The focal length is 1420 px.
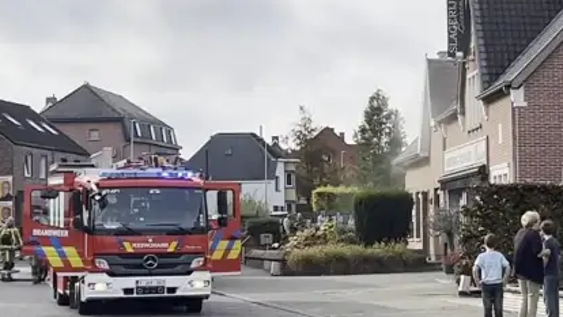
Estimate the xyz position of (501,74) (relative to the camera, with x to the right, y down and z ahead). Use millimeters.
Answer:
(5930, -2283, 38040)

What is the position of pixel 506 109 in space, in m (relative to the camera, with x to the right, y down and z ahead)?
(5.82, -1.27, 36.41)

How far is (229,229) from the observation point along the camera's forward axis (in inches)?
1024

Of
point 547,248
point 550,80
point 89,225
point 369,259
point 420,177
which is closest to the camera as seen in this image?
point 547,248

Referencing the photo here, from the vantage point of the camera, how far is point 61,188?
2853 cm

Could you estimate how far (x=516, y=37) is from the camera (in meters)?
38.4

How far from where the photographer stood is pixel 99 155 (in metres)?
36.2

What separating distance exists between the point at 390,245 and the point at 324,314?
18.4 m

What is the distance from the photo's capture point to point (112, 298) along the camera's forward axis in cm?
2523

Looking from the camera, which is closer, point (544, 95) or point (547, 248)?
point (547, 248)

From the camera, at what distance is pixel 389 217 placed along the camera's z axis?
48309 mm

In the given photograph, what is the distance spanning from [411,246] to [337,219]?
8.46 meters

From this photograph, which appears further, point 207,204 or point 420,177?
point 420,177

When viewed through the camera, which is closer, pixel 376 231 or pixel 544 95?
pixel 544 95

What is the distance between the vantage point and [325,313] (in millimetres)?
26308

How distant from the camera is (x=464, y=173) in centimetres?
4128

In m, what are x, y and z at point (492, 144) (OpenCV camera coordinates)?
(5.74, -0.37, 38.25)

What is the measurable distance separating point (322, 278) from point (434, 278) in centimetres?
351

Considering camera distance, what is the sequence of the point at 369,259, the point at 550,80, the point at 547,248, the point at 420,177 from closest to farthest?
the point at 547,248
the point at 550,80
the point at 369,259
the point at 420,177

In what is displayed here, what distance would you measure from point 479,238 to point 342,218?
105 feet

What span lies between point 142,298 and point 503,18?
16864mm

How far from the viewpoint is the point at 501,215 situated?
2865 centimetres

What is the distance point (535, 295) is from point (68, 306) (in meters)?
11.7
